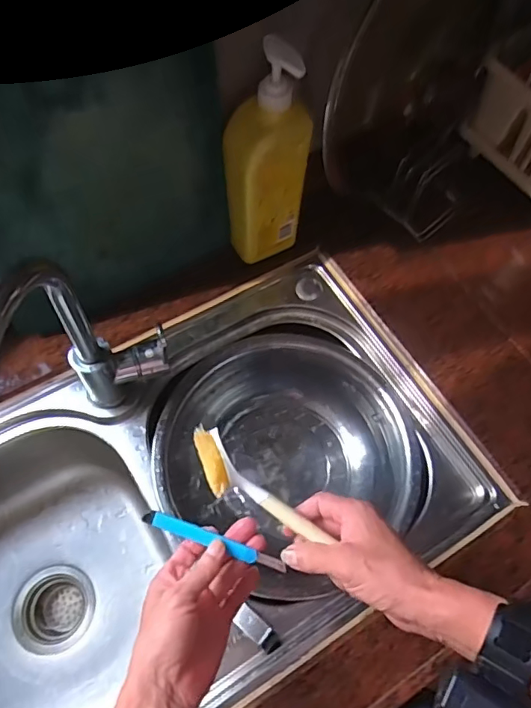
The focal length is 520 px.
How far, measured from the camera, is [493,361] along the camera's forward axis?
66.3 centimetres

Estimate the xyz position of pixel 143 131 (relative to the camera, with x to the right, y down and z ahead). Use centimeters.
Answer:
(-12.6, -23.1, 53.6)

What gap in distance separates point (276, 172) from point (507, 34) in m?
0.407

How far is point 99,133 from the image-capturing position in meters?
0.506

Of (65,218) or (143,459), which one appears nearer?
(65,218)

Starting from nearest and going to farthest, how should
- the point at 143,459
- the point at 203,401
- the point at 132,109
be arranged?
1. the point at 132,109
2. the point at 143,459
3. the point at 203,401

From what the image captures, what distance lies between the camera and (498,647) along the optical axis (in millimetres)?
358

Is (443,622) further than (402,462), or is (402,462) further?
(402,462)

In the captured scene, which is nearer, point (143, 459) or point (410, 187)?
point (143, 459)

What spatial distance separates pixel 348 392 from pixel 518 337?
236 mm

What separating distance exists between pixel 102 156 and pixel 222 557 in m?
0.409

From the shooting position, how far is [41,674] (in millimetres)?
670

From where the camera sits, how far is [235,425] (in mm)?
710

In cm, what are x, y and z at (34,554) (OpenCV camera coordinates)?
(-33.3, 29.0, 74.4)

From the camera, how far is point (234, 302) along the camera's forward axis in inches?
28.51

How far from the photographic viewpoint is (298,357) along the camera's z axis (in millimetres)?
709

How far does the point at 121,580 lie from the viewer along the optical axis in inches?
28.73

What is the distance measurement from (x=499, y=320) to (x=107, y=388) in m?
0.521

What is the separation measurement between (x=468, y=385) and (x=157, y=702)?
480 millimetres

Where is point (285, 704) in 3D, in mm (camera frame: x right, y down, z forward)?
(19, 340, 500)

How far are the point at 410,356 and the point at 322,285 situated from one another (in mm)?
159

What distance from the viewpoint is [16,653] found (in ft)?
2.237

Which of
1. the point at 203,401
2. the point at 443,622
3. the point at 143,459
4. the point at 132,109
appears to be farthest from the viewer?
the point at 203,401
